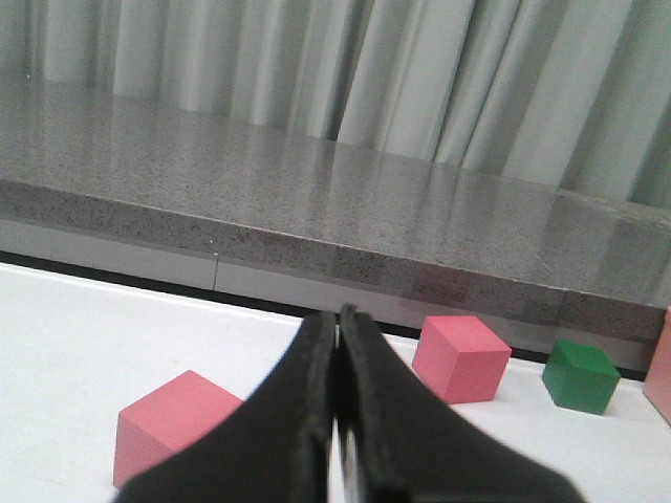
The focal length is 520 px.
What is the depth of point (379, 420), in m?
0.070
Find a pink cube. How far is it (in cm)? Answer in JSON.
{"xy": [655, 388], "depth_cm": 55.0}
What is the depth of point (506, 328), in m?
0.569
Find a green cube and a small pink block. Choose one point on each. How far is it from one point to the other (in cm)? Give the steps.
Green cube: at (581, 377), depth ≈ 50.5 cm
Small pink block: at (459, 361), depth ≈ 46.5 cm
Gap in the image plane ≈ 12.9 cm
Depth gap = 50.5 - 46.5 = 4.0 cm
Straight-line distance = √(gap in the image plane² + depth gap²) = √(12.9² + 4.0²) = 13.5 cm
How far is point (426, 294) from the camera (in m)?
0.559
